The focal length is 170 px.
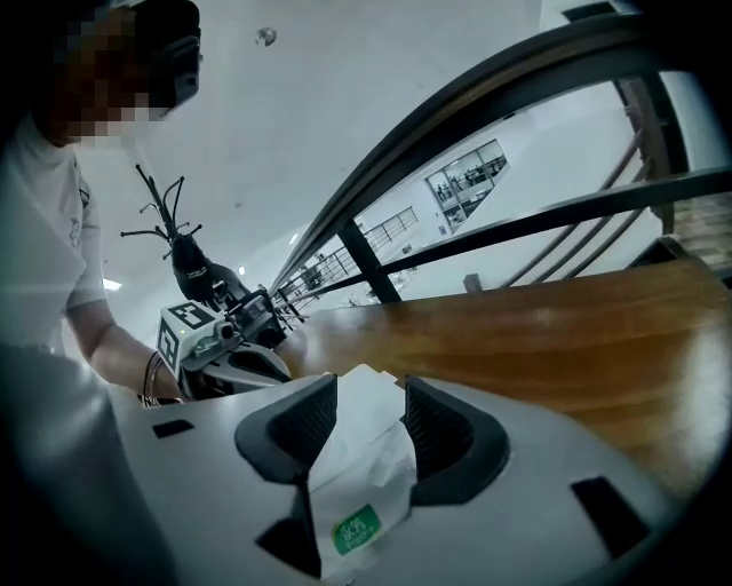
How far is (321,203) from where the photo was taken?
4.568m

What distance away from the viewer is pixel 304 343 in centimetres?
48.4

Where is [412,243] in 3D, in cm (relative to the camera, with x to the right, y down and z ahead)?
(174.3, -185.5, 657.6)

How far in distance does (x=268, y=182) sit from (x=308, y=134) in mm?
1358

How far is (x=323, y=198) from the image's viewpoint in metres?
4.506

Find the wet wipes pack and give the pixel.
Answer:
[357, 504]

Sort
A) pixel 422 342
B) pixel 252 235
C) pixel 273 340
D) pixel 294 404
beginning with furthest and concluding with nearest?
pixel 252 235, pixel 273 340, pixel 422 342, pixel 294 404

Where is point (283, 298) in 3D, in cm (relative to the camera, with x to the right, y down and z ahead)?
(-86.1, 8.1, 164.5)

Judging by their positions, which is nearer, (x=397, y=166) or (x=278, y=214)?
(x=397, y=166)

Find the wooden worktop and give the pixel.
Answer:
(550, 345)

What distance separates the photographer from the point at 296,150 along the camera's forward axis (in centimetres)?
300.3

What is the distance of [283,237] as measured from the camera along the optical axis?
4.472 m

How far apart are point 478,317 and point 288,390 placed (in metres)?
0.216

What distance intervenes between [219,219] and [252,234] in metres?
0.878

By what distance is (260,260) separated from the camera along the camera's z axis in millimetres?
4267

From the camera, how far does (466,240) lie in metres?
0.283

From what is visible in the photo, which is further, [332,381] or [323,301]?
[323,301]

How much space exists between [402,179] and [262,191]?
4.291 m

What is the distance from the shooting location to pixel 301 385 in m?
0.090
